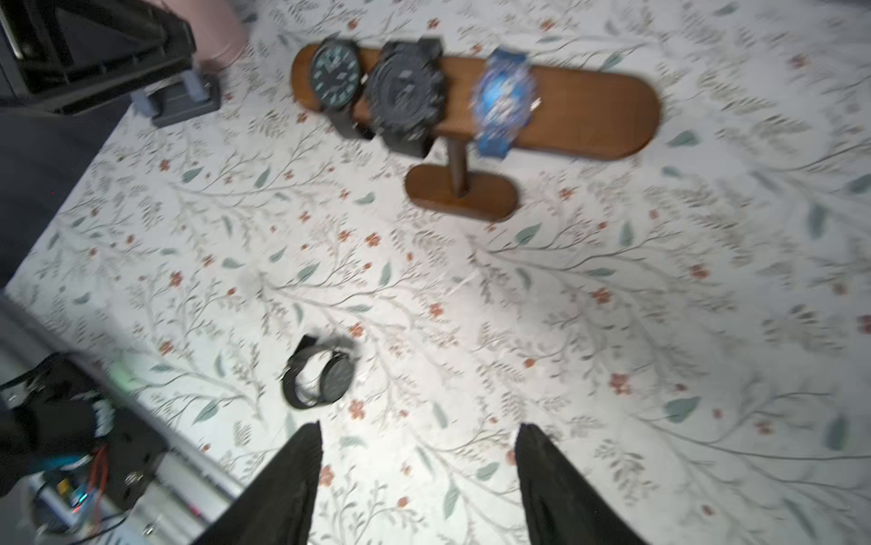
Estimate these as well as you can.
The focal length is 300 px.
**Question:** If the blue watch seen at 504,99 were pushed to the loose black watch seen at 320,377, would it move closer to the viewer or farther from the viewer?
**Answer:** farther

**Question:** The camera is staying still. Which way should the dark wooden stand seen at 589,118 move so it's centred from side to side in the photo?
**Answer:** left

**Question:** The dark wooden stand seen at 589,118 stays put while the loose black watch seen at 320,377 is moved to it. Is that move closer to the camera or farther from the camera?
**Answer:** closer

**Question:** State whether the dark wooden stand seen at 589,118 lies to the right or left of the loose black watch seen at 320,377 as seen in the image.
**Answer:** right

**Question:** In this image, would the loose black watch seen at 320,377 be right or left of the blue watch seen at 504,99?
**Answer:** left

